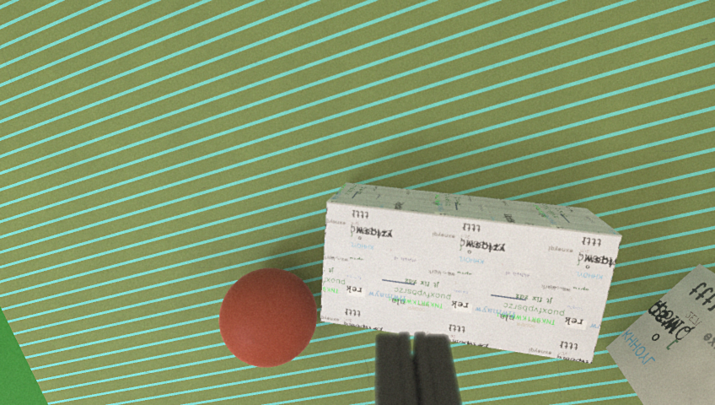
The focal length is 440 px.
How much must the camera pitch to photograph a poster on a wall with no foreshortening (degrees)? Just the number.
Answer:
73
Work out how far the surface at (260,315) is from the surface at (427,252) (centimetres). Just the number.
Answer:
11
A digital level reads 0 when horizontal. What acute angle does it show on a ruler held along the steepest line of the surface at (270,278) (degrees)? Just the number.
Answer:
77
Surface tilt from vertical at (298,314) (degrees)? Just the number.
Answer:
28
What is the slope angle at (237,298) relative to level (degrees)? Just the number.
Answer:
51
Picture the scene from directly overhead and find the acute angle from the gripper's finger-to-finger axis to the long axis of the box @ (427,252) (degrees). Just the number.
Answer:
4
